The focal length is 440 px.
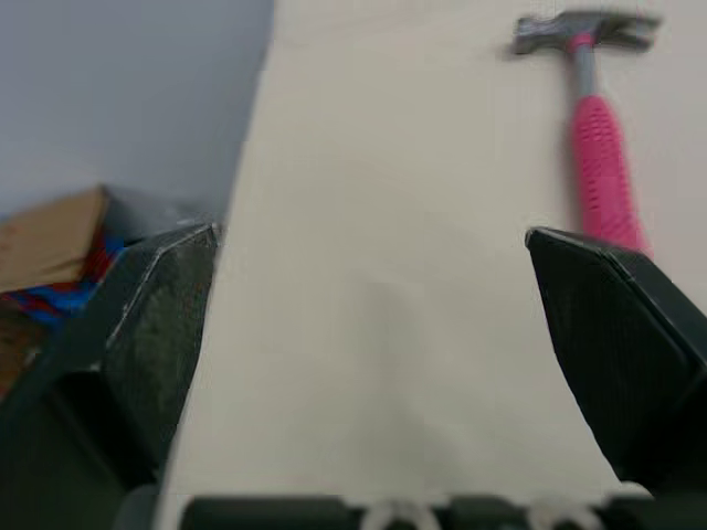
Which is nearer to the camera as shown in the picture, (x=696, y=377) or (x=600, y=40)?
(x=696, y=377)

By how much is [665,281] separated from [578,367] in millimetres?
21

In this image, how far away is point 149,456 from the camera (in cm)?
6.3

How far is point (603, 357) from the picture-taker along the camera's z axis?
7.0 cm

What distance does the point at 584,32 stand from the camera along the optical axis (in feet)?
0.936

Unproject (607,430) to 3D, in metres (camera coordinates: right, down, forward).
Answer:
(0.041, 0.027, 0.070)

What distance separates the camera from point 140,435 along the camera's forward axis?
0.060m

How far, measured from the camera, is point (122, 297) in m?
0.060

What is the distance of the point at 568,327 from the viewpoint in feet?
0.267

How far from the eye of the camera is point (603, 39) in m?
0.281

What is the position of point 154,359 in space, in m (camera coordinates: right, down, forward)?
(-0.030, 0.014, 0.064)

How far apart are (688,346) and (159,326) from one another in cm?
7.4

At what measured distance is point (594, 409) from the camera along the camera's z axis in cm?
7.3

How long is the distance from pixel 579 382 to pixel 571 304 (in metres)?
0.014

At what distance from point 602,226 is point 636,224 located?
0.050 ft

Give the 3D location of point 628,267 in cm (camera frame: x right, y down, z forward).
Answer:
(4.3, 0.1, 6.8)

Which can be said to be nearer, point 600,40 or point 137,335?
point 137,335

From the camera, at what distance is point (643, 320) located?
0.061 m
